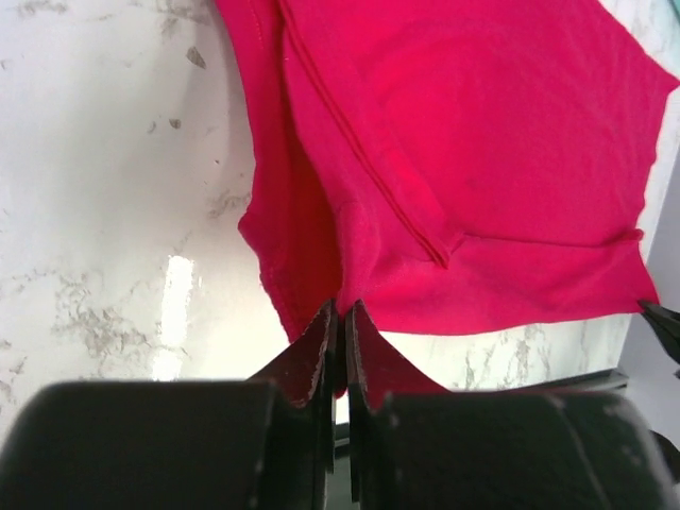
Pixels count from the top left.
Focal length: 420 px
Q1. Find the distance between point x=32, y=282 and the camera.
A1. 7.1 in

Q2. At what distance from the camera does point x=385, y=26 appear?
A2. 10.4 in

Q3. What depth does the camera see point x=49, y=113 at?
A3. 6.8 in

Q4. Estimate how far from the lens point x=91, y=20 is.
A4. 6.9 in

